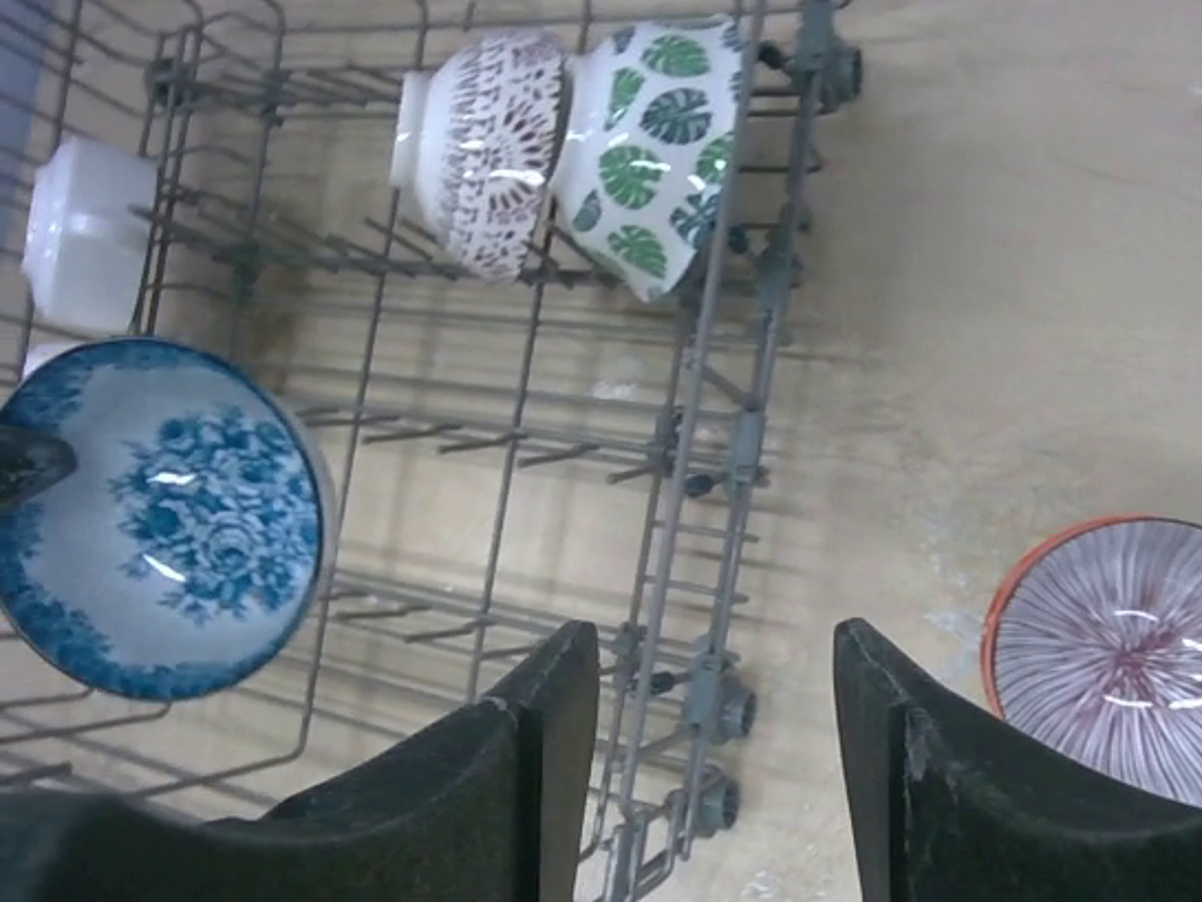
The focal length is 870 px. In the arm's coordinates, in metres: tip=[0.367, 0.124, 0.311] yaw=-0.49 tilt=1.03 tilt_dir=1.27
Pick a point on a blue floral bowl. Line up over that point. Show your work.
Blue floral bowl: at (159, 574)
Where the gripper would land: (909, 633)
Error right in the image ≈ -0.247 m
Error up in the image ≈ 0.023 m
Image right, in the arm's axes = (cos(yaw), sin(yaw)) = (cos(-0.49), sin(-0.49)) = (0.882, -0.471)
Image up, in the arm's axes = (-sin(yaw), cos(yaw)) = (0.471, 0.882)
Move = error right * image right + error up * image up = -0.247 * (0.882, -0.471) + 0.023 * (0.471, 0.882) = (-0.207, 0.137) m
New position = tip + move = (0.367, 0.124) + (-0.207, 0.137) = (0.160, 0.261) m
Length of the move = sqrt((-0.207)^2 + 0.137^2) = 0.248 m
Lined up already (within 0.02 m)? 0.248 >= 0.02, so no
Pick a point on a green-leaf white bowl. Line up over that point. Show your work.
Green-leaf white bowl: at (649, 142)
Where the gripper would land: (909, 633)
Error right in the image ≈ -0.075 m
Error up in the image ≈ 0.187 m
Image right, in the arm's axes = (cos(yaw), sin(yaw)) = (cos(-0.49), sin(-0.49)) = (0.882, -0.471)
Image up, in the arm's axes = (-sin(yaw), cos(yaw)) = (0.471, 0.882)
Move = error right * image right + error up * image up = -0.075 * (0.882, -0.471) + 0.187 * (0.471, 0.882) = (0.022, 0.200) m
New position = tip + move = (0.367, 0.124) + (0.022, 0.200) = (0.389, 0.324) m
Length of the move = sqrt(0.022^2 + 0.200^2) = 0.201 m
Lined up already (within 0.02 m)? 0.201 >= 0.02, so no
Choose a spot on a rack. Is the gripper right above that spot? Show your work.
Rack: at (444, 391)
Where the gripper would land: (909, 633)
Error right in the image ≈ -0.275 m
Error up in the image ≈ 0.150 m
Image right, in the arm's axes = (cos(yaw), sin(yaw)) = (cos(-0.49), sin(-0.49)) = (0.882, -0.471)
Image up, in the arm's axes = (-sin(yaw), cos(yaw)) = (0.471, 0.882)
Move = error right * image right + error up * image up = -0.275 * (0.882, -0.471) + 0.150 * (0.471, 0.882) = (-0.172, 0.262) m
New position = tip + move = (0.367, 0.124) + (-0.172, 0.262) = (0.195, 0.386) m
Length of the move = sqrt((-0.172)^2 + 0.262^2) = 0.313 m
Lined up (within 0.02 m)? 0.313 >= 0.02, so no
